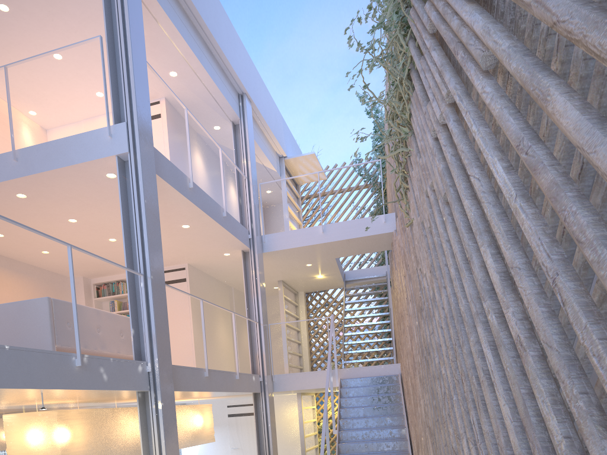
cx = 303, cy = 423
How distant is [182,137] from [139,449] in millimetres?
2790

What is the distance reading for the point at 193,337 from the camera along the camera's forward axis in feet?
15.8

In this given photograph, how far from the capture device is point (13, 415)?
3.24m

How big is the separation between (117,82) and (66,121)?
1969 mm

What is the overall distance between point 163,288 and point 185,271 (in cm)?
212

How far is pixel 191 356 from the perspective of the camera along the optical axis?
484 centimetres

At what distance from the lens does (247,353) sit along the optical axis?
6.19 metres

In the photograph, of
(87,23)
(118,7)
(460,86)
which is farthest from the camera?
(87,23)

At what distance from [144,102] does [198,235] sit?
1.32 meters

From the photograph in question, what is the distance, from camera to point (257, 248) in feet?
14.7

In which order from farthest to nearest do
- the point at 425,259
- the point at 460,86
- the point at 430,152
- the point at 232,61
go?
the point at 232,61
the point at 425,259
the point at 430,152
the point at 460,86

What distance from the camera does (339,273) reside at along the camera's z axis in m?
5.59

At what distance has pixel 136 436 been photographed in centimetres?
397

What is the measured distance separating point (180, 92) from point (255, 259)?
143 cm

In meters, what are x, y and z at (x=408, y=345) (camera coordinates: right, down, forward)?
(0.69, -0.52, 3.22)

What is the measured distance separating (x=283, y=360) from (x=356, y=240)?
7.57ft

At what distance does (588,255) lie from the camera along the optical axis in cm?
50

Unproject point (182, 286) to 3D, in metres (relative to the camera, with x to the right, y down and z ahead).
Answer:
(-1.19, -1.36, 4.82)

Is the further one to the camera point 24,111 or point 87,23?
point 24,111

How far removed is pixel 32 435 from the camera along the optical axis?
10.5ft

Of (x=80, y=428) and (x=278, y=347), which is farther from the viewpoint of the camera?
(x=278, y=347)

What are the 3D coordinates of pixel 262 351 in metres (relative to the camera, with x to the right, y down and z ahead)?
(-0.38, -0.67, 4.52)

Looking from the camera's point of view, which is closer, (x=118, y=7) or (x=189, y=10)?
(x=118, y=7)
